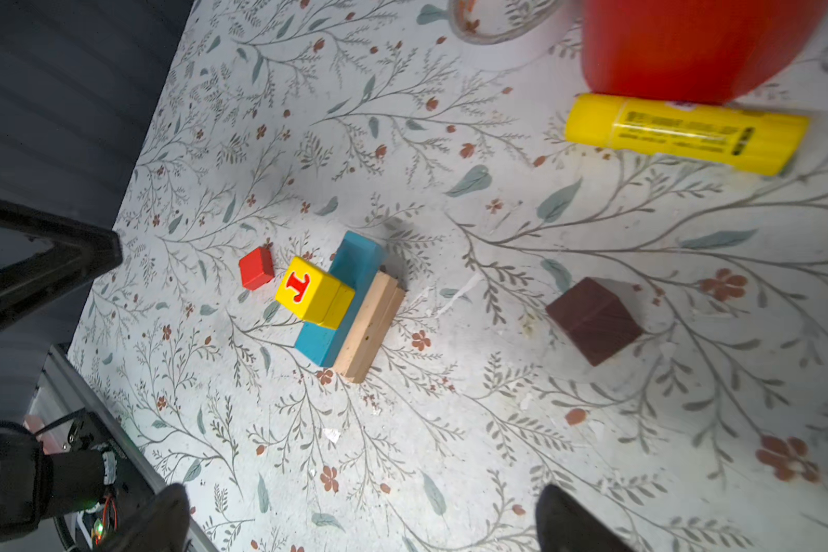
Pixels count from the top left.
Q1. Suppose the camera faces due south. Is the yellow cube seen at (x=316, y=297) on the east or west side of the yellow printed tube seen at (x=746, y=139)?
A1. East.

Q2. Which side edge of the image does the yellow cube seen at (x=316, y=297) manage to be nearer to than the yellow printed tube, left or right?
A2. Left.

